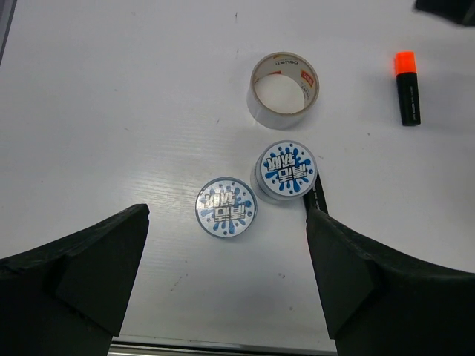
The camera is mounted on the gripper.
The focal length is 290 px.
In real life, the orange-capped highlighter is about 105 millimetres long.
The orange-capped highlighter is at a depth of 400 millimetres.
